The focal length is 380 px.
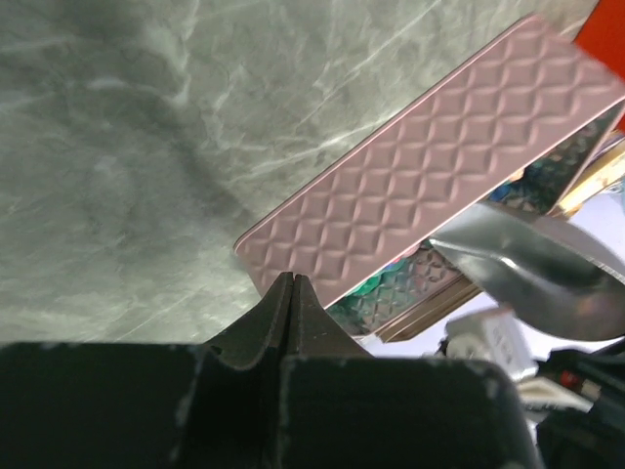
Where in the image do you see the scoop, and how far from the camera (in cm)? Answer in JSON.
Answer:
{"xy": [533, 269], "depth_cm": 27.4}

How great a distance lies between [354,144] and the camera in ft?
0.545

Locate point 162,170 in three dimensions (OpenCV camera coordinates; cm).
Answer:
(-4.7, -2.1, 12.2)

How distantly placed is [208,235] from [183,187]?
0.038 meters

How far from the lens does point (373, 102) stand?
14.9 centimetres

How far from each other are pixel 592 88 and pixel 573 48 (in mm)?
19

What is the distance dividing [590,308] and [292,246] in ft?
0.781

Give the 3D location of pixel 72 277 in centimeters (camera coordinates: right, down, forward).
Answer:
(-8.9, 1.5, 14.1)

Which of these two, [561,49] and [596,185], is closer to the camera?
[561,49]

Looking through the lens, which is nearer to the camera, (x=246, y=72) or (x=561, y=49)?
(x=246, y=72)

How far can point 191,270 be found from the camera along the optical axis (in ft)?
0.598

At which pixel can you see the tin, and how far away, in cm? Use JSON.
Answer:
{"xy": [439, 186], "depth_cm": 15.1}

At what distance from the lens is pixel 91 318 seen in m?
0.171

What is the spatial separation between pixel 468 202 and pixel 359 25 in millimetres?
74

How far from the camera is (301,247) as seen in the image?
167 millimetres

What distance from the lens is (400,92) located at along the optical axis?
0.500ft

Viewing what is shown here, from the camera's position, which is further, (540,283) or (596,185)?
(596,185)

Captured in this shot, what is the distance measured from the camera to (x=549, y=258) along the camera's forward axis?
0.267 m

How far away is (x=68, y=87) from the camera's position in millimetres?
86
